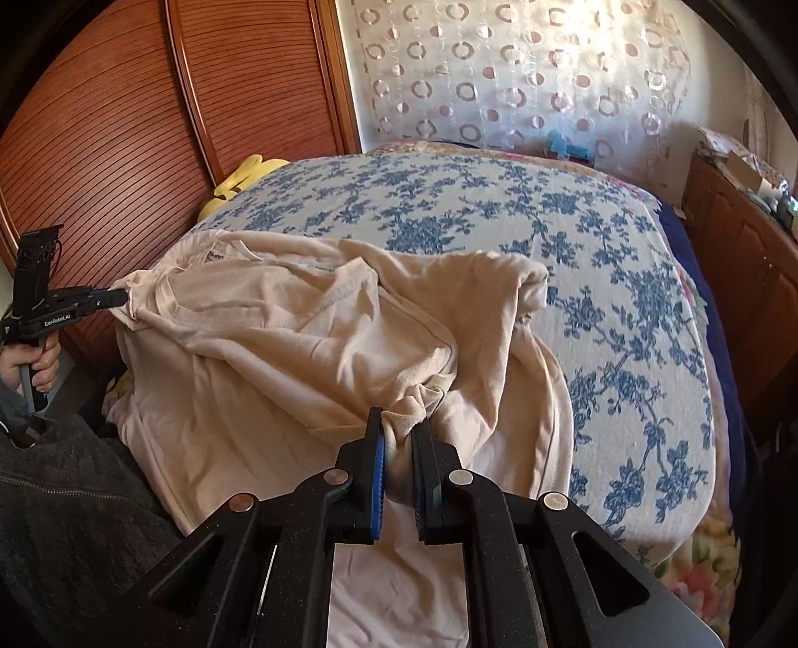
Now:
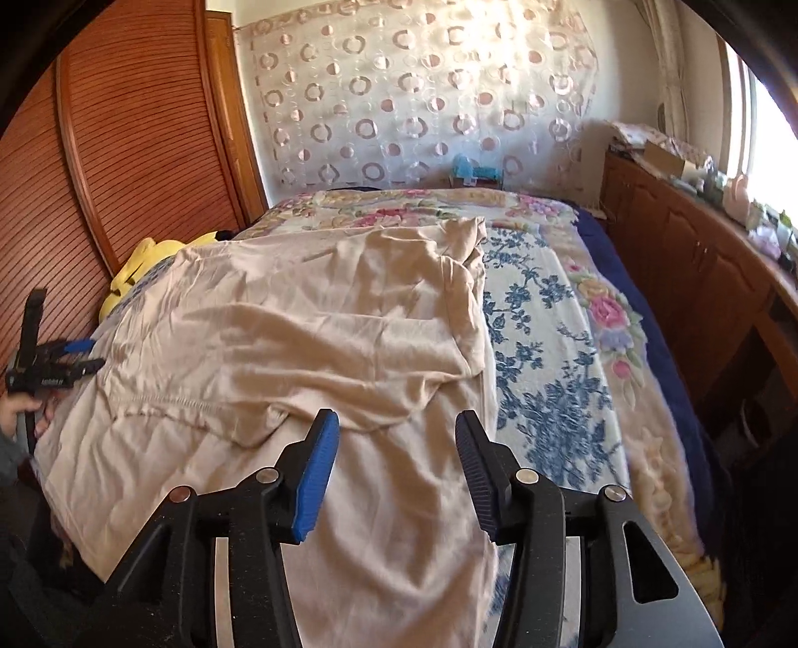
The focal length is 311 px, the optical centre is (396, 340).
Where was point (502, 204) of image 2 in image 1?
[594, 180]
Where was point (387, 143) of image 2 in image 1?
[486, 108]
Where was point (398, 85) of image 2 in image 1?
[500, 55]
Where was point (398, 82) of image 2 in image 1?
[500, 53]
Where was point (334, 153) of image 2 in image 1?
[433, 110]
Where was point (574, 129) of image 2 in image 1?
[665, 126]
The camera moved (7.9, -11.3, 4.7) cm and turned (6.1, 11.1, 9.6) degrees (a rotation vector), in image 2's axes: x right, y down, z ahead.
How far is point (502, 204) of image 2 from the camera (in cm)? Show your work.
Match in image 1: (594, 180)
Lens distortion: too large to triangulate
Depth ≈ 117.5 cm
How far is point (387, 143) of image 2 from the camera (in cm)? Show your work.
Match in image 1: (486, 108)
Lens distortion: too large to triangulate
Depth ≈ 170.6 cm
